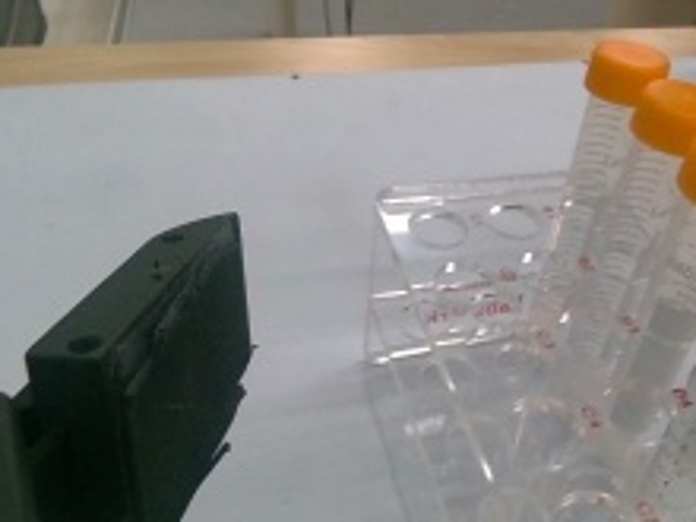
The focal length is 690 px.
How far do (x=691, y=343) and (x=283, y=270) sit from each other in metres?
0.17

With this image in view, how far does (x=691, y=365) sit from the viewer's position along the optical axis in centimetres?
16.4

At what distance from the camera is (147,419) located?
0.07m

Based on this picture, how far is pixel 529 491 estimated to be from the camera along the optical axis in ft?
0.43

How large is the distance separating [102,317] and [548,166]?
1.035ft

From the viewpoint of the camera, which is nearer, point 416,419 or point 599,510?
point 599,510

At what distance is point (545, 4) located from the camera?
7.639 feet

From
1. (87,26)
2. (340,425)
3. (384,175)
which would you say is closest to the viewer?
(340,425)

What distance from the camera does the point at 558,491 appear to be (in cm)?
13.2

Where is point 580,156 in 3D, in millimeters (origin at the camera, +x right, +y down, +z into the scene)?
(67, -30, 190)

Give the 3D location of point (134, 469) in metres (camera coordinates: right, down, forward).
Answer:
(-0.020, 0.020, 0.069)

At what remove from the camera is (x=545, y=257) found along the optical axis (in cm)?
18.8

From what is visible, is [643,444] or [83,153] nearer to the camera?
[643,444]

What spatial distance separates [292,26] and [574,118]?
1.35 meters

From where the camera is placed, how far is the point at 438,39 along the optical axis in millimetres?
525

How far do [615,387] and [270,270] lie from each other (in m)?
0.16

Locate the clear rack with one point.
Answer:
[510,387]

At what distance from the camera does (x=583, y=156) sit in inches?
7.43

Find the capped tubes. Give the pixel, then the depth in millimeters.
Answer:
(669, 261), 152 millimeters
